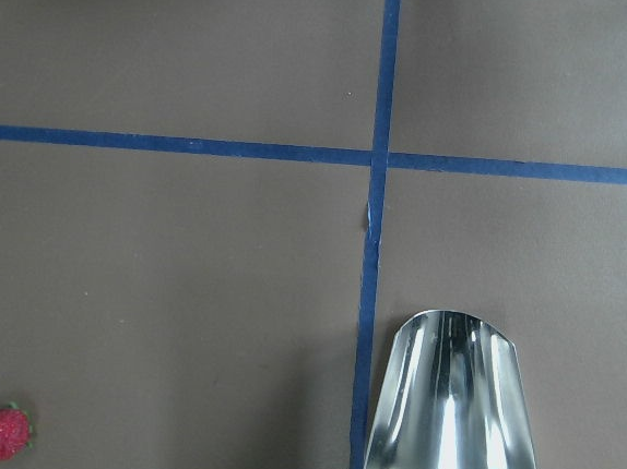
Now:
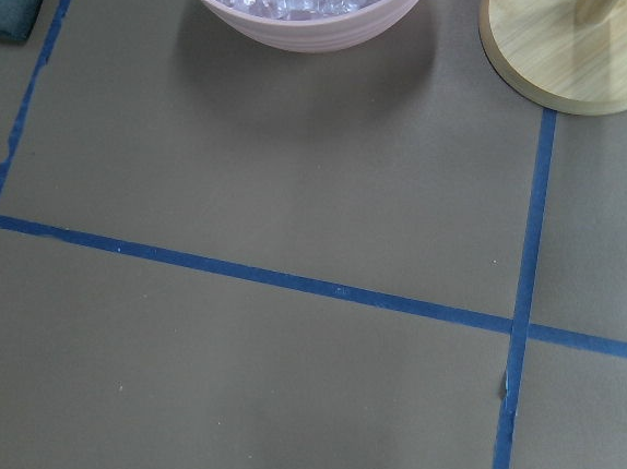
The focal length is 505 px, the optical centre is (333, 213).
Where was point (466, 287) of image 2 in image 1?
[323, 124]
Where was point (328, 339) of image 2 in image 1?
[186, 196]
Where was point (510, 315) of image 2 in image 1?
[369, 147]
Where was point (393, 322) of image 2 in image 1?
[251, 169]
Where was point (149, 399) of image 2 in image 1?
[11, 280]
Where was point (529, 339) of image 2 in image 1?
[389, 168]
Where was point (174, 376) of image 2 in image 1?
[33, 254]
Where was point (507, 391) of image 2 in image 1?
[370, 221]
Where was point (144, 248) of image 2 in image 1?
out of view
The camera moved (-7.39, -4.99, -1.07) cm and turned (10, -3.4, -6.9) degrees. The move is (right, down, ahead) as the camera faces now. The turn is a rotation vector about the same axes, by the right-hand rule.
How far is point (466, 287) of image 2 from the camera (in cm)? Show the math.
Match in image 1: (323, 124)
Lens distortion: small
With the camera's turn undone = (323, 124) rotated by (-10, 3.4, 6.9) degrees = (358, 214)
Shift in x = 358 - 466 = -108 px
Pixels from centre = 358 - 333 = 25 px
Depth = (focal length * move right - pixels from centre * move ahead) / shift = (505 * (-7.39) - 25 * (-1.07)) / (-108) = (-3731.95 - (-26.75)) / (-108) = -3705.2 / (-108) = 34.3 cm
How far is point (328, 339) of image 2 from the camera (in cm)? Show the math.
Match in image 1: (186, 196)
Lens distortion: small
With the camera's turn undone = (186, 196) rotated by (-10, 3.4, 6.9) degrees = (215, 268)
Shift in x = 215 - 328 = -113 px
Pixels from centre = 215 - 333 = -118 px
Depth = (focal length * move right - pixels from centre * move ahead) / shift = (505 * (-7.39) - (-118) * (-1.07)) / (-113) = (-3731.95 - 126.26) / (-113) = -3858.21 / (-113) = 34.1 cm
